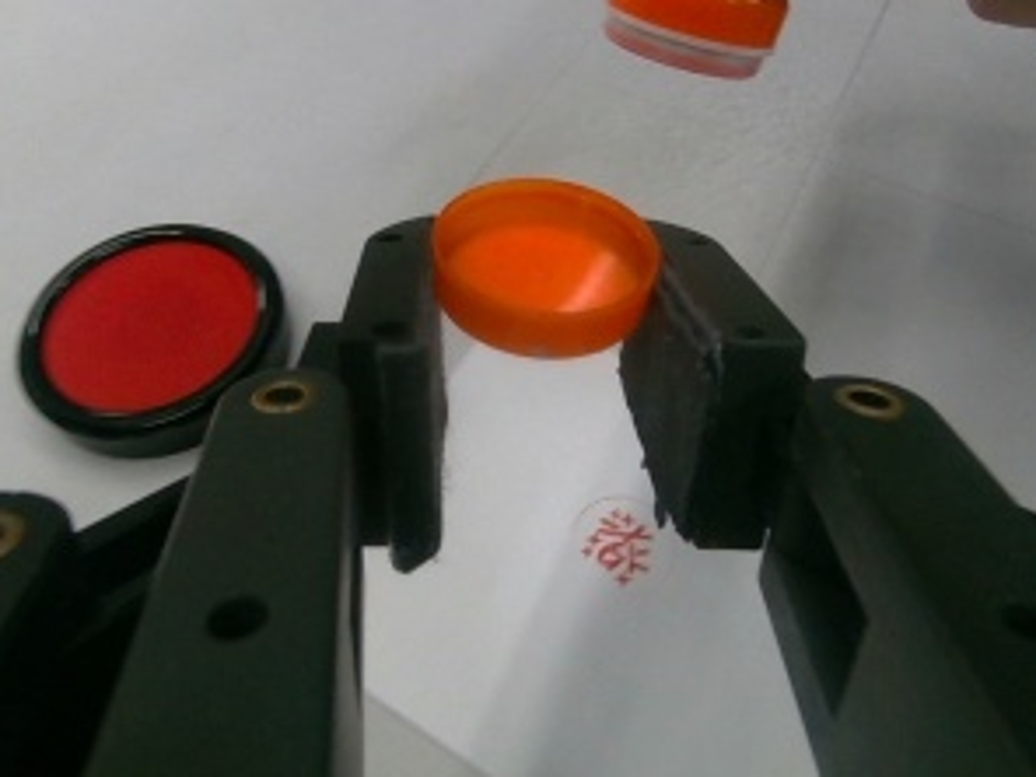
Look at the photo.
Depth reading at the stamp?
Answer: About 10.5 centimetres.
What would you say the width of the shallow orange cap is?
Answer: About 2.5 centimetres.
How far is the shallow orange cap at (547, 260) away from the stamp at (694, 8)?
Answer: About 4.7 centimetres.
